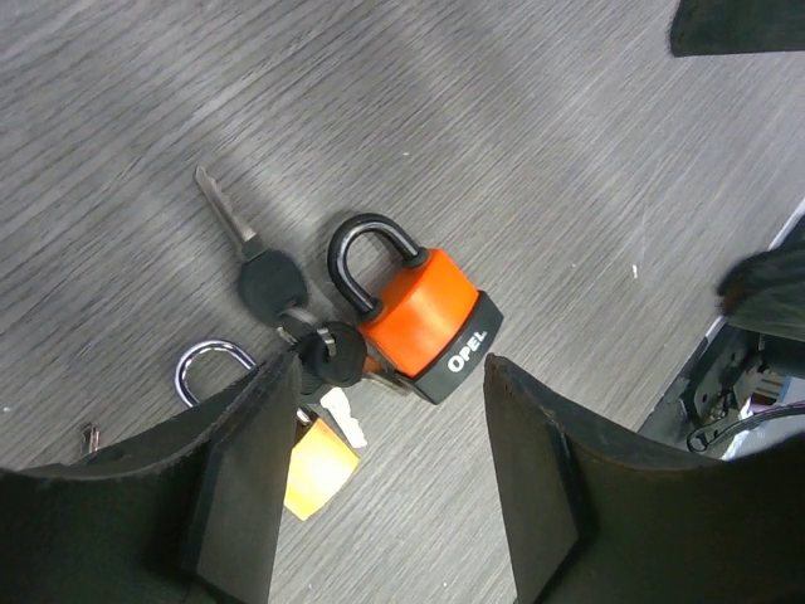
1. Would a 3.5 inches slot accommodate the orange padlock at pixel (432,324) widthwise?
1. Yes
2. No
1
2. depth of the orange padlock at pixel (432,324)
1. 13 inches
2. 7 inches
2
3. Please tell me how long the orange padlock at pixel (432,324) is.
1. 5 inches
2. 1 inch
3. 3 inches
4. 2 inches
3
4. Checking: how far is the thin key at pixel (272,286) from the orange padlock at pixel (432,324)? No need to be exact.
2 inches
